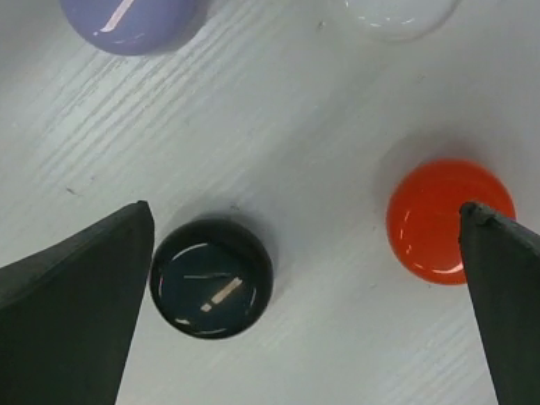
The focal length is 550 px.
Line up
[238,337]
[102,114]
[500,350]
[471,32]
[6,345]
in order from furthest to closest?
[238,337], [102,114], [471,32], [500,350], [6,345]

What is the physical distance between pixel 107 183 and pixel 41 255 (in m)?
0.121

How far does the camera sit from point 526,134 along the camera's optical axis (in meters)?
0.206

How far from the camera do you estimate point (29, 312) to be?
0.090 metres

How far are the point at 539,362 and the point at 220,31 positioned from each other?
159 millimetres

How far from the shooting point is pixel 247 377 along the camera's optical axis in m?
0.246

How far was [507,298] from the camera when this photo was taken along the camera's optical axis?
0.113 metres

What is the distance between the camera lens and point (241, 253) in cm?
21.5

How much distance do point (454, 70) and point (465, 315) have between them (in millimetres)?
103

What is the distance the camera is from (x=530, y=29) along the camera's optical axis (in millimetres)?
196

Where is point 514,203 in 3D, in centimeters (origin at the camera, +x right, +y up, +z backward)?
(9.9, -0.1, -21.4)

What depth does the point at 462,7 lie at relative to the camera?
0.642 ft

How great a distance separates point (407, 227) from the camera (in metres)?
0.201

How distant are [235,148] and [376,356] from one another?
0.108 m

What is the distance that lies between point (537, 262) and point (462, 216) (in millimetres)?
47

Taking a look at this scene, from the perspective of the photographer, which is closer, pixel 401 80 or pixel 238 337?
pixel 401 80

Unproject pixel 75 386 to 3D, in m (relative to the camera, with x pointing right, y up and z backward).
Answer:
(-0.036, -0.034, -0.108)

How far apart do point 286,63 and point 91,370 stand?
13.4cm

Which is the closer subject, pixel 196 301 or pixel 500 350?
pixel 500 350

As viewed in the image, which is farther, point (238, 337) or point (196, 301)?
point (238, 337)

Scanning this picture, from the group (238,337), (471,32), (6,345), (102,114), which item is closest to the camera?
(6,345)

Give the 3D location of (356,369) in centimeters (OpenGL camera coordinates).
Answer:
(3.8, -7.2, -24.0)

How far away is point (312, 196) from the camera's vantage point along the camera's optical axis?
8.70 inches
